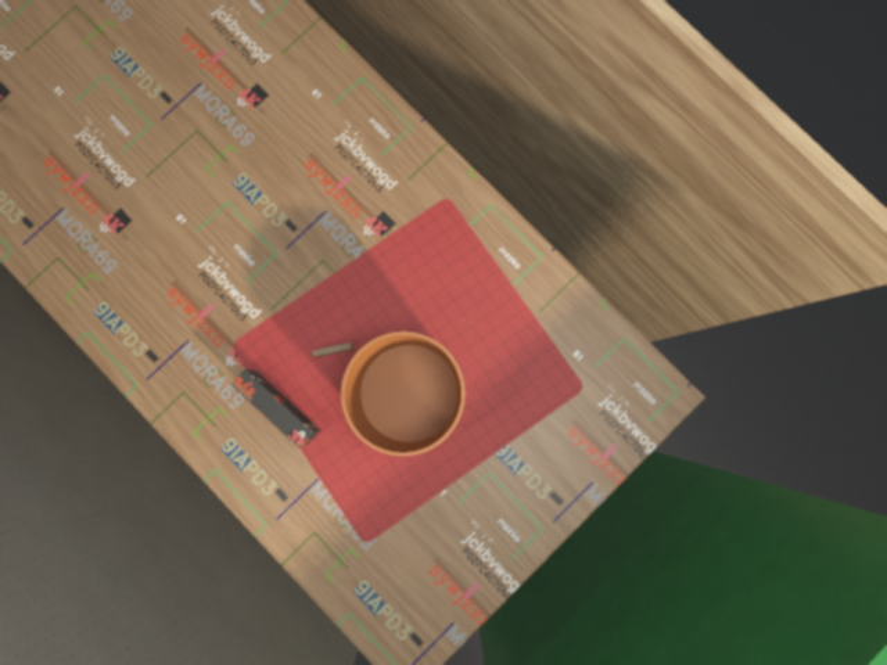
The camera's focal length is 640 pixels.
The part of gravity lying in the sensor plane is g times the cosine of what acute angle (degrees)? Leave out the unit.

85

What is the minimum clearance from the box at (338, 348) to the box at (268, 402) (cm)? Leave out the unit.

7.2

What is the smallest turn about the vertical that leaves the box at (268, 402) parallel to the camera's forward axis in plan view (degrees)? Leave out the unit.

46

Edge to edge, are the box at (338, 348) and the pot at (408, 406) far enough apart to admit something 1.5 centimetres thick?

Yes

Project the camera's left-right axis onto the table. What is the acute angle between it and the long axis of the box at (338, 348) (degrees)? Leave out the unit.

12

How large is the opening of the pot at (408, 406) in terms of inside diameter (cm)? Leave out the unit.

14.6

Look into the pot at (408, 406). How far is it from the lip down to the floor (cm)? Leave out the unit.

12.7

